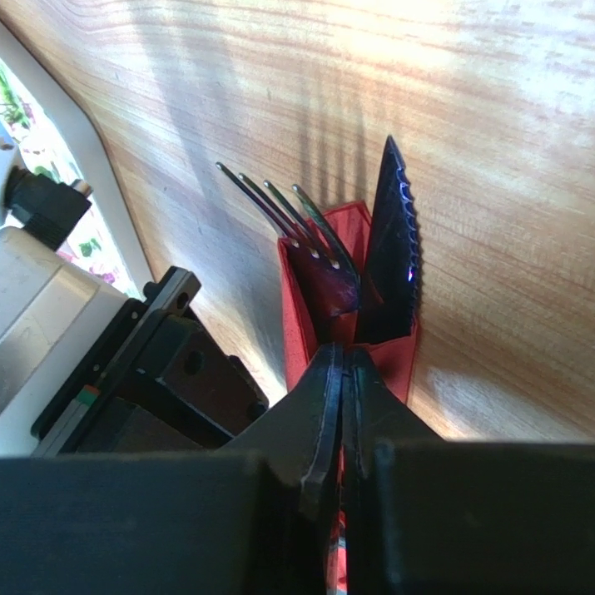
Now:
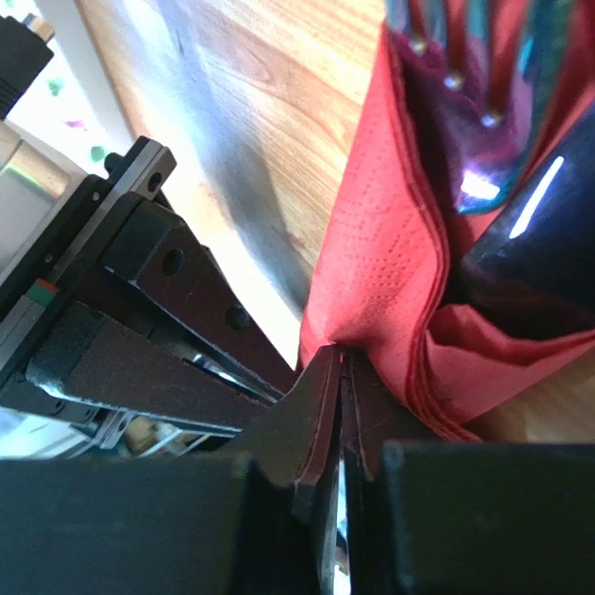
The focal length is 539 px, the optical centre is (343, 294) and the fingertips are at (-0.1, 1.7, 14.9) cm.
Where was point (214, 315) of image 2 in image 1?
[234, 409]
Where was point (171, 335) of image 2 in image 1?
[196, 426]
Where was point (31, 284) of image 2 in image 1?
[80, 389]
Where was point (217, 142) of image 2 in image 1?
[223, 285]
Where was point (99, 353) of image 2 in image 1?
[133, 440]
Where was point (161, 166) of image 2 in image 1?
[187, 287]
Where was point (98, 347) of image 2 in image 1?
[132, 434]
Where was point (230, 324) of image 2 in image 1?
[250, 417]
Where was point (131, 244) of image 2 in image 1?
[159, 348]
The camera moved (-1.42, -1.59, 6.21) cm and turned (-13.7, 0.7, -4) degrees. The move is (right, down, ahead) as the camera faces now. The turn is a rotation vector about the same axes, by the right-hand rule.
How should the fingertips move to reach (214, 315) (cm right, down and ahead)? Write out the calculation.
Match in image 1: (234, 409)
Lens distortion: small
With the camera's turn undone = (234, 409) rotated by (13.7, -0.7, 4) degrees = (226, 271)
Disparity in y = 271 - 315 = -44 px
Pixels from centre = 271 - 294 = -23 px
Depth = (focal length × move down - pixels from centre × move ahead) / disparity = (539 × (-1.59) - (-23) × 6.21) / (-44) = (-857.01 - (-142.83)) / (-44) = -714.18 / (-44) = 16.2 cm
Right of the camera = (x - centre x) × depth / focal length = (214 - 343) × 16.2 / 539 = -3.9 cm
Down from the camera = (y - centre y) × depth / focal length = (315 - 294) × 16.2 / 539 = 0.6 cm
Offset = (right, down, depth) - fingertips = (-3.9, 0.6, 16.2) - (-0.1, 1.7, 14.9) = (-3.8, -1.1, 1.3) cm
Between the fingers? no
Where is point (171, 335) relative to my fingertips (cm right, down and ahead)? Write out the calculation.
Match in image 1: (196, 426)
Lens distortion: small
With the camera's turn undone = (196, 426) rotated by (13.7, -0.7, 4) degrees = (189, 284)
Disparity in y = 284 - 335 = -51 px
Pixels from centre = 284 - 294 = -10 px
Depth = (focal length × move down - pixels from centre × move ahead) / disparity = (539 × (-1.59) - (-10) × 6.21) / (-51) = (-857.01 - (-62.1)) / (-51) = -794.91 / (-51) = 15.6 cm
Right of the camera = (x - centre x) × depth / focal length = (171 - 343) × 15.6 / 539 = -5.0 cm
Down from the camera = (y - centre y) × depth / focal length = (335 - 294) × 15.6 / 539 = 1.2 cm
Offset = (right, down, depth) - fingertips = (-5.0, 1.2, 15.6) - (-0.1, 1.7, 14.9) = (-4.9, -0.5, 0.7) cm
Between the fingers? maybe
